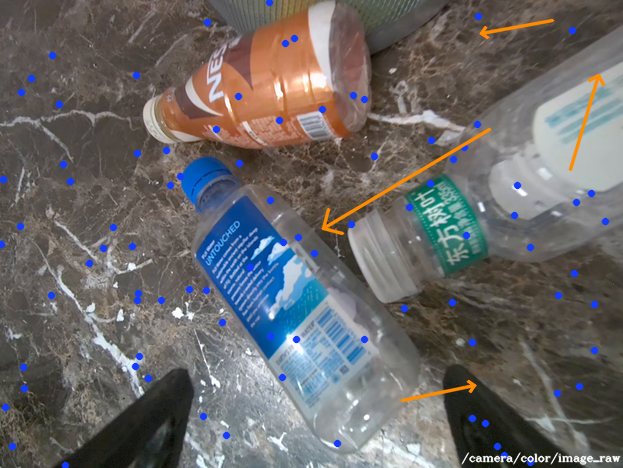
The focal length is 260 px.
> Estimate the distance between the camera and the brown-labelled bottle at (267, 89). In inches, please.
Approx. 4.9 inches.
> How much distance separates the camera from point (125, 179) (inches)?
Approx. 9.6 inches.
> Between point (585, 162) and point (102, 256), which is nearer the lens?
Point (585, 162).
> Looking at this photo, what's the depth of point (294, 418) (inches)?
Approx. 6.4 inches.
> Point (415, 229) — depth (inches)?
Approx. 4.1 inches.
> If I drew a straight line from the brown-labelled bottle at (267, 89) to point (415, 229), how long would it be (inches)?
Approx. 3.6 inches.
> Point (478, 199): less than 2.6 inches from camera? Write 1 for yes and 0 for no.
0
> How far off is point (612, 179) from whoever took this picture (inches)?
Approx. 3.0 inches.
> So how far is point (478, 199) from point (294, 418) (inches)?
Approx. 6.1 inches.
